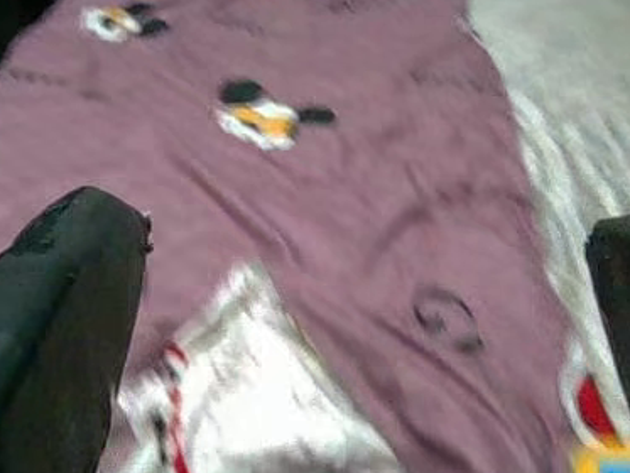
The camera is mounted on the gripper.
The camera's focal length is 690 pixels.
Give me the depth of the white cloth at pixel (240, 414). I need it in mm. Answer in a sentence.

The camera is separated from the white cloth at pixel (240, 414) by 414 mm.

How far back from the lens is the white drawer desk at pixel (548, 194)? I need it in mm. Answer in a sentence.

No white drawer desk in view, so I can't say.

